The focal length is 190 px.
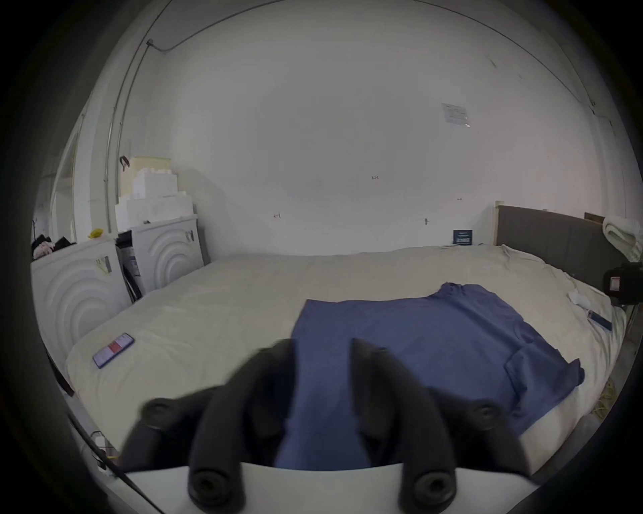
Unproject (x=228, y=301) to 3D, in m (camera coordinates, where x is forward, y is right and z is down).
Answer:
(0.598, -0.326, 0.152)

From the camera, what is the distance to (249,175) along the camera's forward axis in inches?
45.18

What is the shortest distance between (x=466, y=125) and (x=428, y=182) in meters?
0.603

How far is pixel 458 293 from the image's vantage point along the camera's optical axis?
1.581ft

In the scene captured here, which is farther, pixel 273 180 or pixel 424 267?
pixel 273 180

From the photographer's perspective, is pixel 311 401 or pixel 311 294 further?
pixel 311 294

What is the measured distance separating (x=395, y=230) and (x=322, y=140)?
73.8 centimetres

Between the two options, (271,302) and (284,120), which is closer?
(271,302)

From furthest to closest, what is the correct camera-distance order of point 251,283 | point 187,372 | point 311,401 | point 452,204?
point 452,204 → point 251,283 → point 187,372 → point 311,401

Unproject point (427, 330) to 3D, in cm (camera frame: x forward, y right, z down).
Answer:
(39.4, 25.5, 17.7)

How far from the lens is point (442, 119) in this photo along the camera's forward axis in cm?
89.3

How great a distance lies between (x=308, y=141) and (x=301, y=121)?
0.509 ft

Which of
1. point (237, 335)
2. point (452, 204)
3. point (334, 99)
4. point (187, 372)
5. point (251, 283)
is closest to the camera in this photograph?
point (187, 372)

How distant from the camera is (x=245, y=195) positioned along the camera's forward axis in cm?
118.9

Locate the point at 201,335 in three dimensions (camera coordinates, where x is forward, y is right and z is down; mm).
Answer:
(414, -321, 208)

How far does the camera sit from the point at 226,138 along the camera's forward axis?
1077 millimetres

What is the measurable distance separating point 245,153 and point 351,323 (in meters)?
1.241

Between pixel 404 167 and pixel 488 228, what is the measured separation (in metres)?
0.808

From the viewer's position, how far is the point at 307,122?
101.4cm

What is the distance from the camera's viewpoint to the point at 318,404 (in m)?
0.248

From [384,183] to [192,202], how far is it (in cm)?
142.5

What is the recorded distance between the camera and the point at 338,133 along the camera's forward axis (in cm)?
101.9

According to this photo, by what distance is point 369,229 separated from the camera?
45.94 inches
